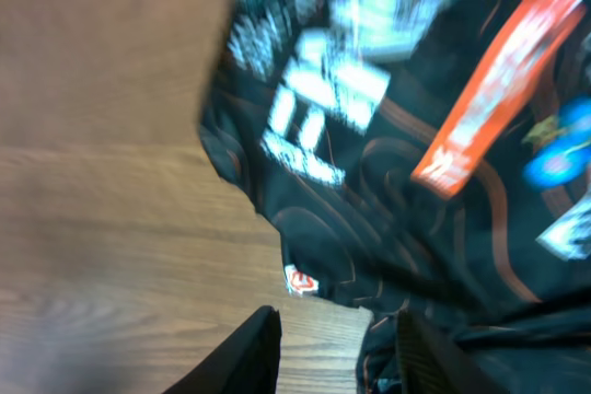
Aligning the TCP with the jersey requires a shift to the right.
